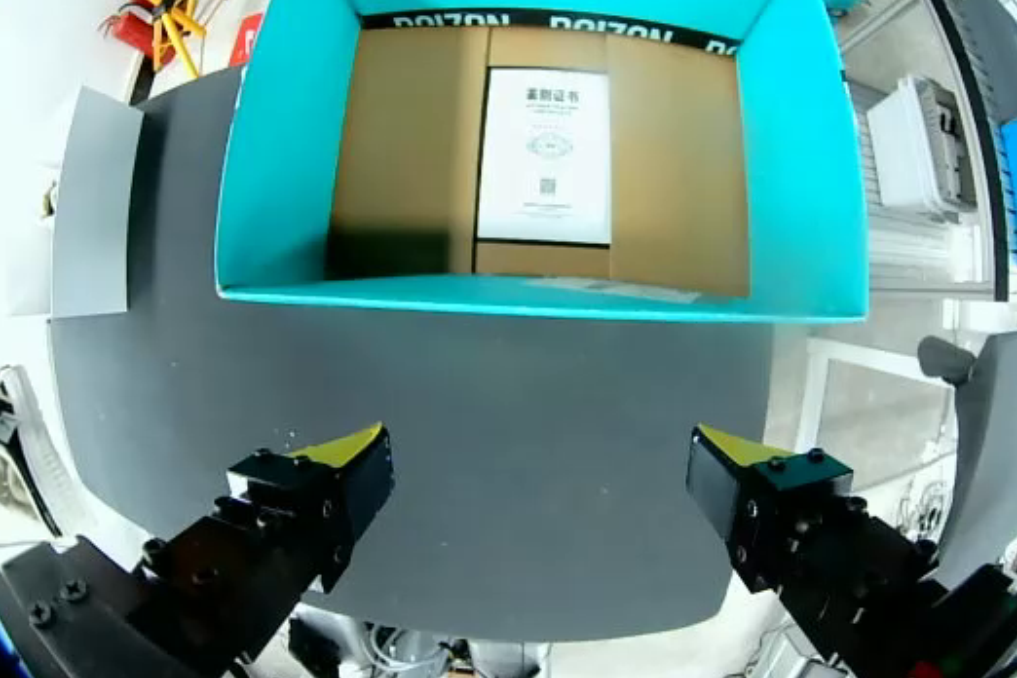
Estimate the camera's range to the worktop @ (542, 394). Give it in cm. about 35.0 centimeters
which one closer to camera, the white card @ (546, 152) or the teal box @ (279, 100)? the teal box
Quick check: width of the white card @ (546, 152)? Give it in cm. about 11.2 centimeters
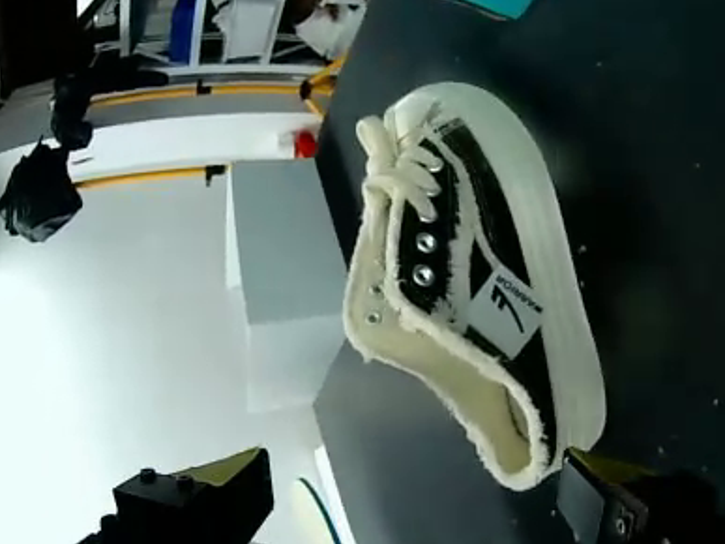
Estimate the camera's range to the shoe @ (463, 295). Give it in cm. about 18.3 centimeters
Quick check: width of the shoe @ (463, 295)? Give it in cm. about 13.6 centimeters
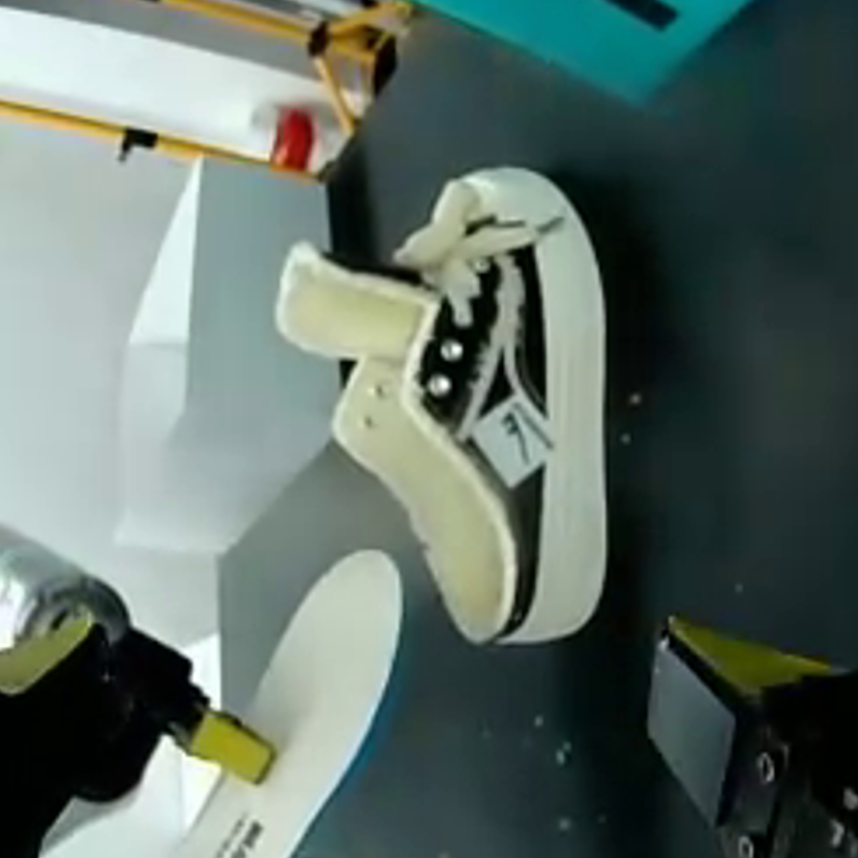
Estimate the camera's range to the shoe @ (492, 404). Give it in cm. about 33.9 centimeters
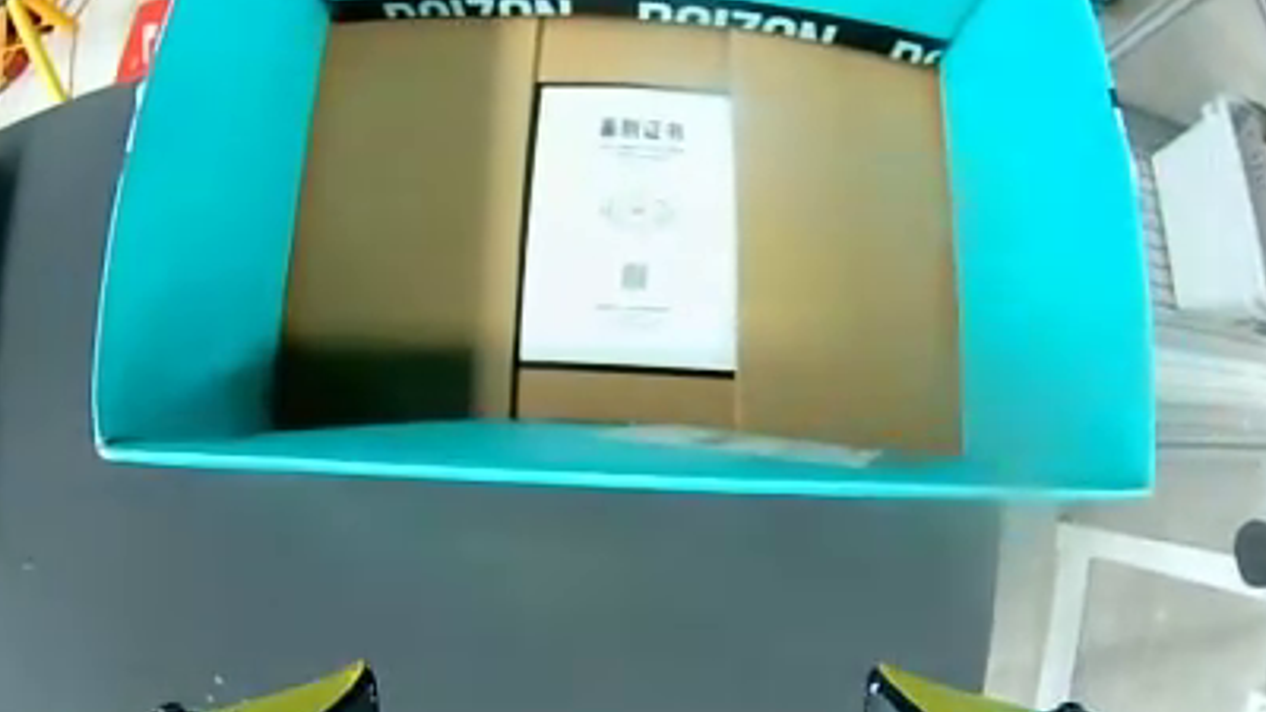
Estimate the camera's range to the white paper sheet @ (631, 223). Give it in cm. about 35.0 centimeters
